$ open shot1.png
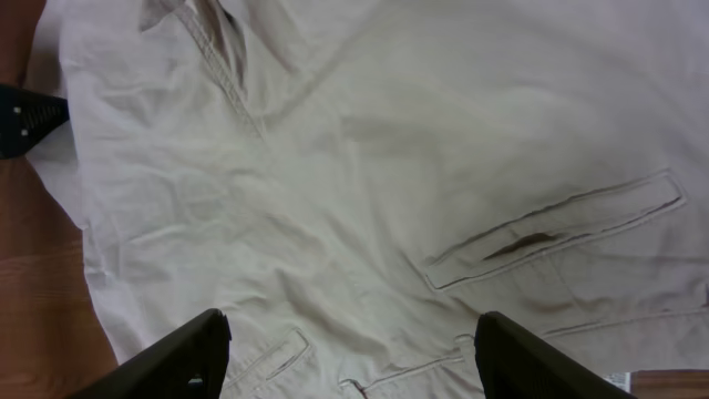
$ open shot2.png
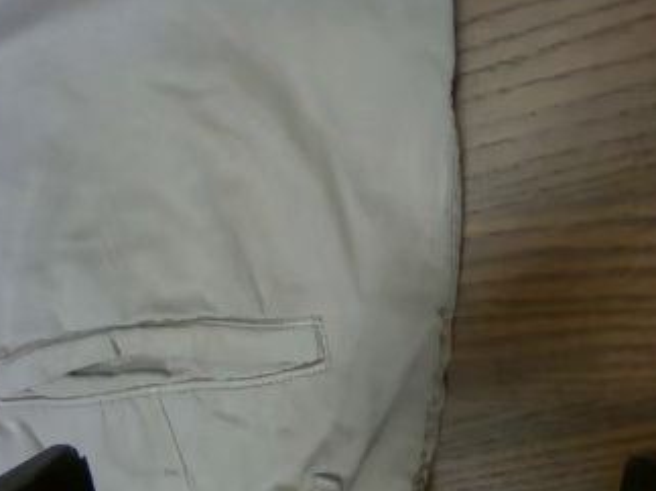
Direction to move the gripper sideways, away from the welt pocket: right.
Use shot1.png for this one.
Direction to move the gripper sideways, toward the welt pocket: right.
